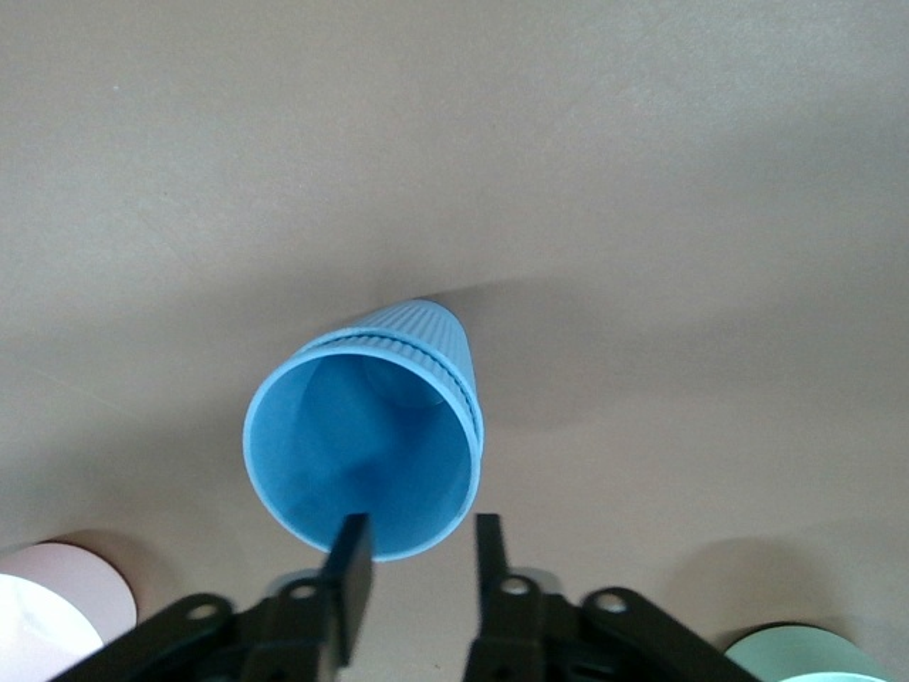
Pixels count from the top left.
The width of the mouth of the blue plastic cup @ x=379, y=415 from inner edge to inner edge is 2.6 inches.
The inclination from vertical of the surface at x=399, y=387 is 85 deg.
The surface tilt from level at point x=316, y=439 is 86 deg.
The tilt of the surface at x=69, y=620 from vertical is 89 deg.
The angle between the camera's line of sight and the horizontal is 72 deg.
